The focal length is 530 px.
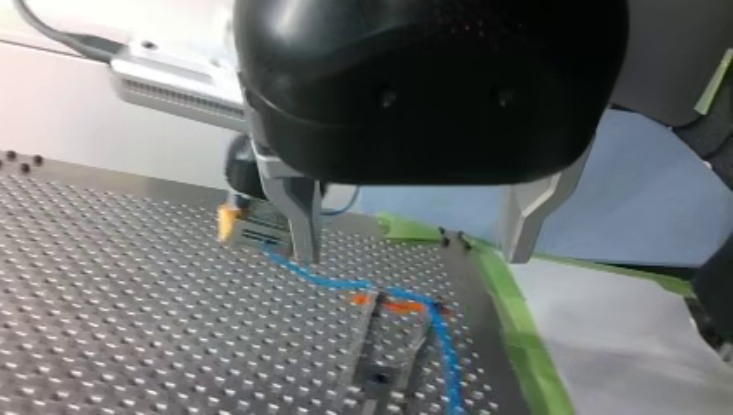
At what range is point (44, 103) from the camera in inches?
41.09

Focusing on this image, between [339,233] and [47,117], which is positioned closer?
[339,233]

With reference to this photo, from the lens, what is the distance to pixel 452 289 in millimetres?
567

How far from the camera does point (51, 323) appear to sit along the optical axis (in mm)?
386

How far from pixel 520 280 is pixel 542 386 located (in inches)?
7.82

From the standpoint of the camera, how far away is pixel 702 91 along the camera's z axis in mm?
1026

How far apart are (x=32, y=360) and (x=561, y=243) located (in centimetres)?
65.6

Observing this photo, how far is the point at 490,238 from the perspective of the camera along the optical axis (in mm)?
734

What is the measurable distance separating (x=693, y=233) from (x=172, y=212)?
2.486ft

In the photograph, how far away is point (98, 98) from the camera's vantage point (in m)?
1.048

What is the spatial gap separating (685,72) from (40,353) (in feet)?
3.808

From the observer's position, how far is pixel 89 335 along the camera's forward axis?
38.3 cm

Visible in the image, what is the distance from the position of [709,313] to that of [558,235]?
214 millimetres

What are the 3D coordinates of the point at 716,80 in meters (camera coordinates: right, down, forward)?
(0.663, -0.240, 1.002)

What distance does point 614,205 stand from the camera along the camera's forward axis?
0.852 meters

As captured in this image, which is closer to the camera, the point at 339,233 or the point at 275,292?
the point at 275,292

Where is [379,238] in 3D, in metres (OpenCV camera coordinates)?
(0.016, 0.038, 0.640)

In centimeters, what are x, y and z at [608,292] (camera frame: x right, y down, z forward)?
(30.5, 10.7, 66.1)

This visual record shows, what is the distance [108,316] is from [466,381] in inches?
11.28

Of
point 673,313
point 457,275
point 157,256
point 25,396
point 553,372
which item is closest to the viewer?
point 25,396

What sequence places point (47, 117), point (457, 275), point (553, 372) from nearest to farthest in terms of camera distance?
point (553, 372), point (457, 275), point (47, 117)

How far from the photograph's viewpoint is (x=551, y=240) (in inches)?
30.31
